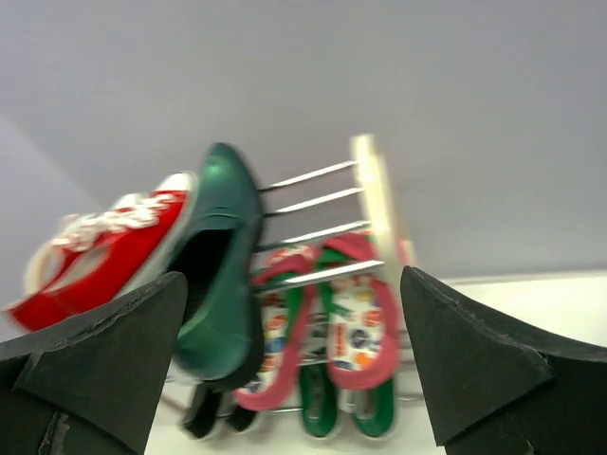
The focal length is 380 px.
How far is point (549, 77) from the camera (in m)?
0.416
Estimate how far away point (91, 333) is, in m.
0.085
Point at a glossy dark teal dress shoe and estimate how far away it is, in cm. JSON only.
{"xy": [220, 341], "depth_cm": 31.2}
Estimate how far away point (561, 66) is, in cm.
40.6
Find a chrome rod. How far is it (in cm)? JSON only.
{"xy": [346, 165], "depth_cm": 54.0}
